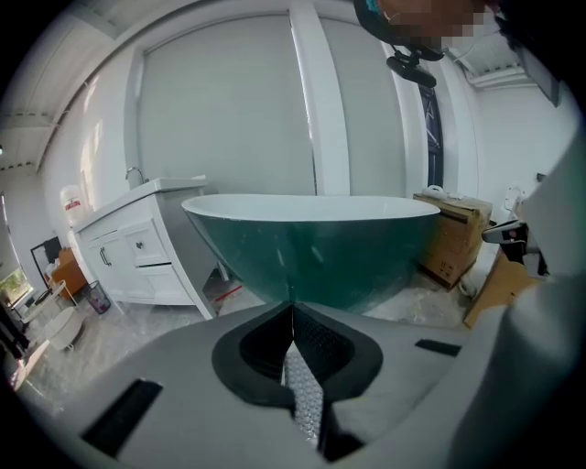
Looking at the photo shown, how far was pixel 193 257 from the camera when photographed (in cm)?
66.1

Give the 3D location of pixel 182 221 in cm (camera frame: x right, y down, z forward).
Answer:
(-57.4, -6.8, 61.3)

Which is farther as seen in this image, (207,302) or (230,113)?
(230,113)

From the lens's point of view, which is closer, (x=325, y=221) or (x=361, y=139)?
(x=325, y=221)

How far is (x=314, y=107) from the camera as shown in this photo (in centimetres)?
77.9

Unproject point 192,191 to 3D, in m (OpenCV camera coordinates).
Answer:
(-0.610, -0.259, 0.723)

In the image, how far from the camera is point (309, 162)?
40.62 inches

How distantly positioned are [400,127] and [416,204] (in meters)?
0.93

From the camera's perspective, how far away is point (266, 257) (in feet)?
1.00

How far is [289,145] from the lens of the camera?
3.166ft

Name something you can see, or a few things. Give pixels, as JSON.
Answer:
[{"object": "white vanity cabinet", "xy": [138, 247]}]

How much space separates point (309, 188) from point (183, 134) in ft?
3.73

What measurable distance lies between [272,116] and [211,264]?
1.18 metres

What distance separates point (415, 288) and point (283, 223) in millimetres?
986

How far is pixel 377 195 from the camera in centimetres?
119.2

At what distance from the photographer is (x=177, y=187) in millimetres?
517

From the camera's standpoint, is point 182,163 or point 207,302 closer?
point 207,302

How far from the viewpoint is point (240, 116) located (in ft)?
2.73
